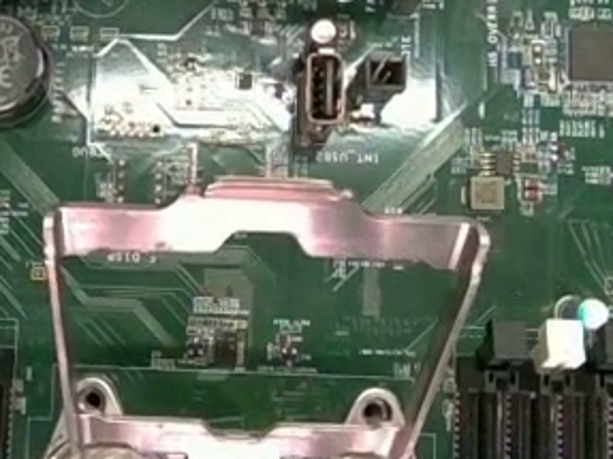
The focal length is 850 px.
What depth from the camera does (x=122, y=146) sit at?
0.169 m

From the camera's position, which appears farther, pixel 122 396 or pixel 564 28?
pixel 564 28

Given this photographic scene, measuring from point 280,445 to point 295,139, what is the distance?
6.1 cm

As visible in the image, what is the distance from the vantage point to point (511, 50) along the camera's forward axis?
18.5 centimetres

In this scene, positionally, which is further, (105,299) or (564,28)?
(564,28)

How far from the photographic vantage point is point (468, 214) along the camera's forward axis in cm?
17.8

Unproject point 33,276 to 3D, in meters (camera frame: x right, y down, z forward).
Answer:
(-0.054, 0.009, 0.163)

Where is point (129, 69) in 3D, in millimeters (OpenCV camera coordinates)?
(-36, -33, 172)

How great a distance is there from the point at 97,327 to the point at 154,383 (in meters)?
0.016

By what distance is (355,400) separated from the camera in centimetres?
16.8

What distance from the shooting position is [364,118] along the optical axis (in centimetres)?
17.8

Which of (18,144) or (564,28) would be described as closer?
(18,144)

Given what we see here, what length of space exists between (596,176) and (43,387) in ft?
0.390

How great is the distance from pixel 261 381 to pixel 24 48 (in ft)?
0.265

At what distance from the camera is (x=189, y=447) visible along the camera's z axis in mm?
155

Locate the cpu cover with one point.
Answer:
(268, 233)

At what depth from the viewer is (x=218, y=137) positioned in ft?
0.567

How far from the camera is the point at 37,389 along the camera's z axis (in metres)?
0.159
